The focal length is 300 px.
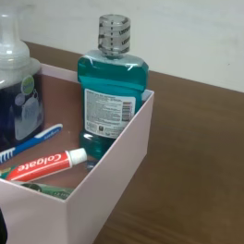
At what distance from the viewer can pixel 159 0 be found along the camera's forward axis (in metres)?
0.572

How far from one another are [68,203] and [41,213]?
0.024 metres

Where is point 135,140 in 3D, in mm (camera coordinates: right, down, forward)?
(15, 19, 329)

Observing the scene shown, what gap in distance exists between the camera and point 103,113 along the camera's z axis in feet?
1.125

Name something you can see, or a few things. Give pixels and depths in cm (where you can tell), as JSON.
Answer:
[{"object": "blue toothbrush", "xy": [18, 151], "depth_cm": 38.5}, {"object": "teal mouthwash bottle", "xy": [107, 97], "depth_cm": 33.0}, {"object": "clear pump bottle", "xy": [11, 92]}, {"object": "toothpaste tube", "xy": [45, 165], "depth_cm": 34.8}]

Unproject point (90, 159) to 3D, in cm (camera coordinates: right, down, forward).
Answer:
(-3.7, 4.6, 38.3)

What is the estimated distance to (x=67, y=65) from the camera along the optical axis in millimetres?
646

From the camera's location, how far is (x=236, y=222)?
30.9 cm

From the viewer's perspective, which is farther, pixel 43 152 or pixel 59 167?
pixel 43 152

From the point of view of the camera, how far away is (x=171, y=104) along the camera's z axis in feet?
1.712

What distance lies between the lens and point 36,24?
0.720m

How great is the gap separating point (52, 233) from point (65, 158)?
0.449ft

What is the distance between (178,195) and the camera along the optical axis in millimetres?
338

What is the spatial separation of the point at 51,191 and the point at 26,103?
0.373ft

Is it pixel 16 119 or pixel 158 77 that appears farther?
pixel 158 77

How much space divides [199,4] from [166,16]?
0.068 meters

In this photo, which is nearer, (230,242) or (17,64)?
(230,242)

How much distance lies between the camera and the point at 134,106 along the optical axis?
0.333 meters
